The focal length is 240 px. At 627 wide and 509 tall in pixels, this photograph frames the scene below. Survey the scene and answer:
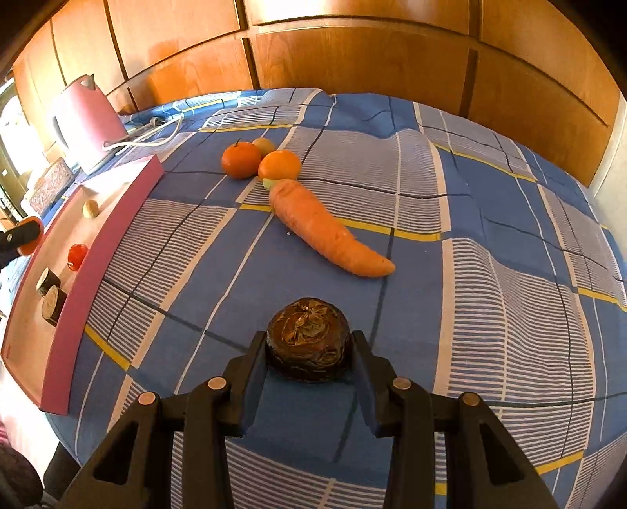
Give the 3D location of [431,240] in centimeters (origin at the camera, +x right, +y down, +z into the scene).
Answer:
(8.9, -2.4, 15.6)

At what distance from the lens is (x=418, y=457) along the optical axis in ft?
0.141

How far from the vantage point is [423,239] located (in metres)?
0.159

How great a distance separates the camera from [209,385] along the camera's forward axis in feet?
0.239

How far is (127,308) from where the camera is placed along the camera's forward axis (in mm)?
144

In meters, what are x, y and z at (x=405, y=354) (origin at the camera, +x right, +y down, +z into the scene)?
(0.052, 0.043, 0.116)

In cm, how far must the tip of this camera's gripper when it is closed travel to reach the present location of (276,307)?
2.8

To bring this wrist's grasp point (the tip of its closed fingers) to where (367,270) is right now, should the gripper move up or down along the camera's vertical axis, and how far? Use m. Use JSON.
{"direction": "up", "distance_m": 0.038}

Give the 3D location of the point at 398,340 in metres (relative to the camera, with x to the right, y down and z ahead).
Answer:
(0.049, 0.036, 0.121)

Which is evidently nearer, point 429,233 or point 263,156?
point 429,233

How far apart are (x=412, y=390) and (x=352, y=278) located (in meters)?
0.086

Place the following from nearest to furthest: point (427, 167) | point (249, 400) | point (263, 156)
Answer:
point (249, 400) < point (427, 167) < point (263, 156)

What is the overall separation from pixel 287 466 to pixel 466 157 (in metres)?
0.333

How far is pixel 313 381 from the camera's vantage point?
0.351 feet

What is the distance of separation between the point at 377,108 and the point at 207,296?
12.42 inches

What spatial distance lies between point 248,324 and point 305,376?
0.157ft

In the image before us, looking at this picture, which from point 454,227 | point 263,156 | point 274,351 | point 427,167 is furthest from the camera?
point 263,156

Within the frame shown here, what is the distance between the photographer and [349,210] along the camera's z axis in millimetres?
182

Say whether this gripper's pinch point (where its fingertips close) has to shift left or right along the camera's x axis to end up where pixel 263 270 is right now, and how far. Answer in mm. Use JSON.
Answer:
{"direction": "left", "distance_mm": 30}

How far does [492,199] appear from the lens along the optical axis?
0.181 meters

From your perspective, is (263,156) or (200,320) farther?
(263,156)

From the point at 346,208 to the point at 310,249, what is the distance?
1.97 inches

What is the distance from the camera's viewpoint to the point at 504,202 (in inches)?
7.01

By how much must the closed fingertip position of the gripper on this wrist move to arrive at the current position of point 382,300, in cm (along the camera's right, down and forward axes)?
(4.3, -2.0, 0.7)

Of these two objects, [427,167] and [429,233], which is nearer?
[429,233]

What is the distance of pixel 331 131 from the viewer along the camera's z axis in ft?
0.838

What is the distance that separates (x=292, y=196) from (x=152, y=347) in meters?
0.138
